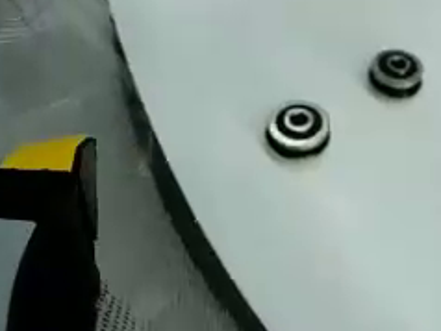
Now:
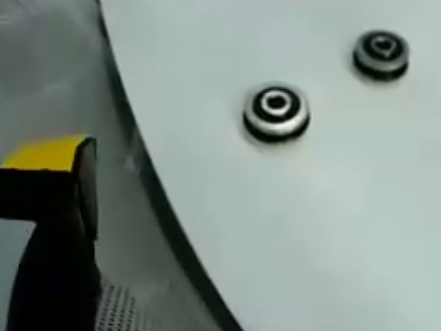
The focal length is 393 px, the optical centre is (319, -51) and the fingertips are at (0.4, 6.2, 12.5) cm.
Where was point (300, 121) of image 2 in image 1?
[321, 138]
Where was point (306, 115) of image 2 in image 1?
[327, 132]
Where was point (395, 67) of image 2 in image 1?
[410, 85]
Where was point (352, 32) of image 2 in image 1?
[368, 51]
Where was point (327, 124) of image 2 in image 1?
[346, 142]
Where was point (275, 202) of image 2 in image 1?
[299, 218]
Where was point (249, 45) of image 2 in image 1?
[262, 66]
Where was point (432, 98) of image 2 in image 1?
out of view
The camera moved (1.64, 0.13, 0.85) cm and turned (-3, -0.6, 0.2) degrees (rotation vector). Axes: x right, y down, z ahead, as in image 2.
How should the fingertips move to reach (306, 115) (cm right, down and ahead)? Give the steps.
Match in image 1: (327, 132)
Lens distortion: too large to triangulate
Estimated depth ≈ 23.5 cm
Right of the camera ≈ -0.8 cm
Down from the camera ≈ 10.6 cm
From the fingertips = (right, down, depth) - fingertips = (-0.8, 10.6, 23.5) - (0.4, 6.2, 12.5) = (-1.2, 4.4, 11.0) cm
Between the fingers? no
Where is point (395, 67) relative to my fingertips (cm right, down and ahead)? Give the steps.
Match in image 1: (410, 85)
Lens distortion: too large to triangulate
Estimated depth ≈ 27.5 cm
Right of the camera ≈ 5.6 cm
Down from the camera ≈ 8.6 cm
From the fingertips = (right, down, depth) - fingertips = (5.6, 8.6, 27.5) - (0.4, 6.2, 12.5) = (5.2, 2.4, 15.0) cm
Between the fingers? no
